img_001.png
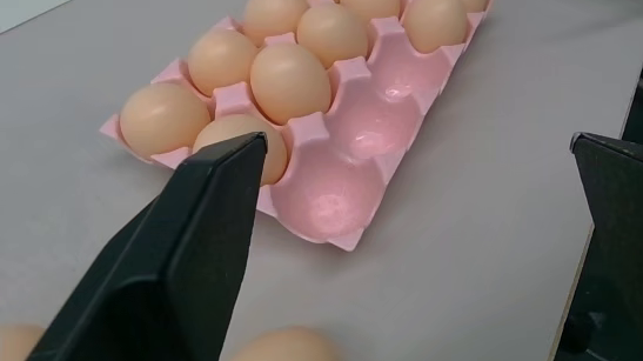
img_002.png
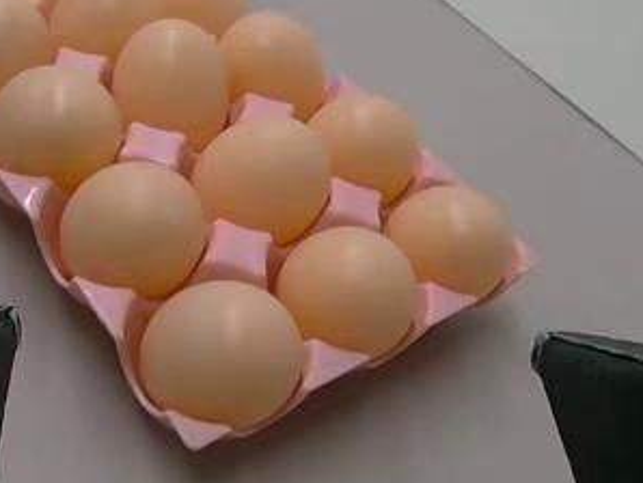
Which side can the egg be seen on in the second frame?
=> left
